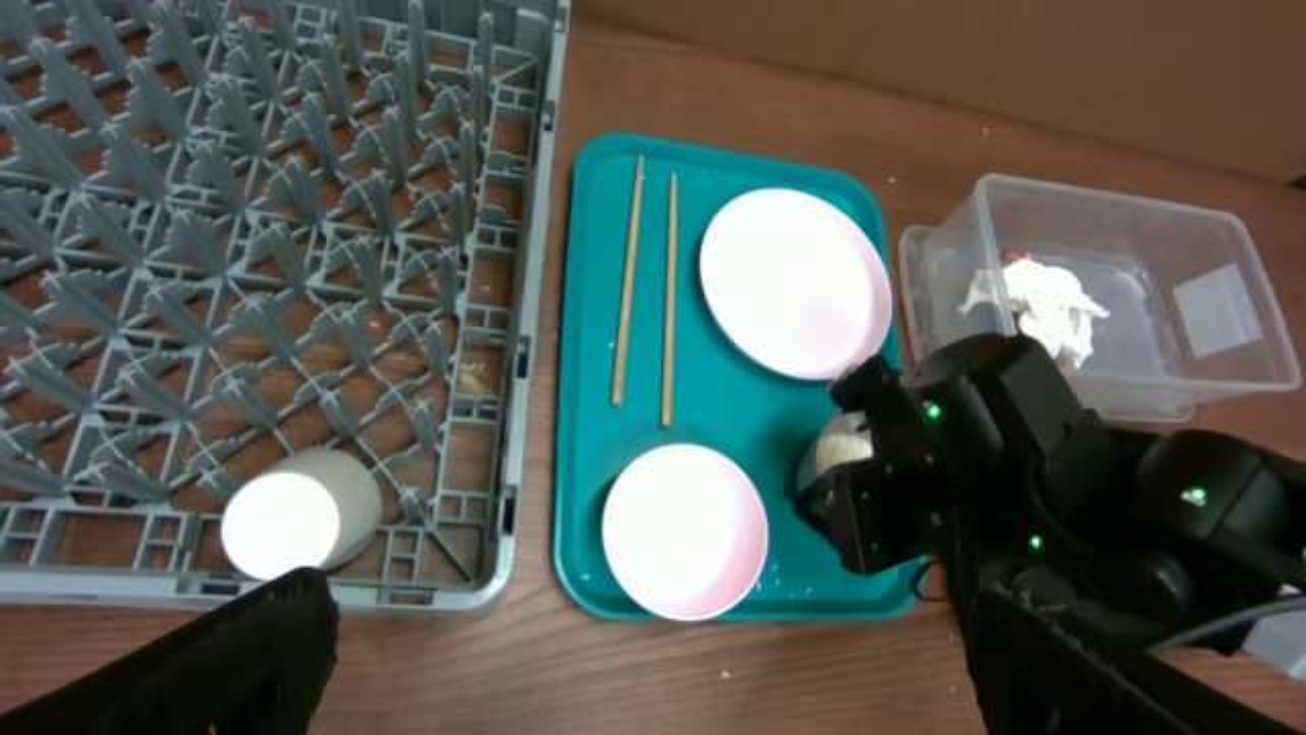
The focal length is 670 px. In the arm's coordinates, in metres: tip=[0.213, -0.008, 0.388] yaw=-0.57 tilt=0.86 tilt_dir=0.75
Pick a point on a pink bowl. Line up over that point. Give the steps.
Pink bowl: at (682, 511)
Where the gripper would land: (491, 617)
Gap right in the picture ≈ 0.128 m
Gap up in the picture ≈ 0.073 m
Picture right, in the arm's axes = (cos(yaw), sin(yaw)) = (cos(-0.57), sin(-0.57)) = (0.842, -0.540)
Picture up, in the arm's axes = (-sin(yaw), cos(yaw)) = (0.540, 0.842)
Move = gap right × picture right + gap up × picture up = 0.128 × (0.842, -0.540) + 0.073 × (0.540, 0.842) = (0.147, -0.008) m
Goal = tip + move = (0.213, -0.008) + (0.147, -0.008) = (0.360, -0.016) m
Length of the move = √(0.147² + (-0.008)²) = 0.147 m
Lined up already (within 0.02 m)? 0.147 ≥ 0.02, so no
